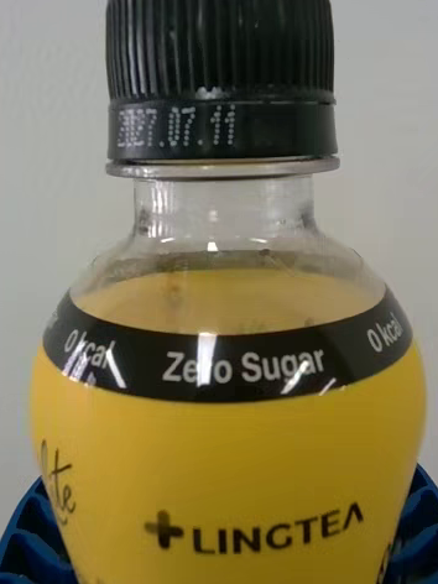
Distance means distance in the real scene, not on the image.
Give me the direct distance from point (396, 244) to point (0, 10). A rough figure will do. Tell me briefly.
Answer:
Around 257 mm.
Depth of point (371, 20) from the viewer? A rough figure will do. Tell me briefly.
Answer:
Roughly 247 mm.
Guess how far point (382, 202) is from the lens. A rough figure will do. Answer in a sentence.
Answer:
The depth is 273 mm.
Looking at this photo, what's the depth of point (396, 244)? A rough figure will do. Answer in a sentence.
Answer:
Point (396, 244) sits about 279 mm away.
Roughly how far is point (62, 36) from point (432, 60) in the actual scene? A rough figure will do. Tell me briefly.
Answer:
Around 201 mm, point to point.
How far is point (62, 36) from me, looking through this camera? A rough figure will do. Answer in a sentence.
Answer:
I'd estimate 263 mm.
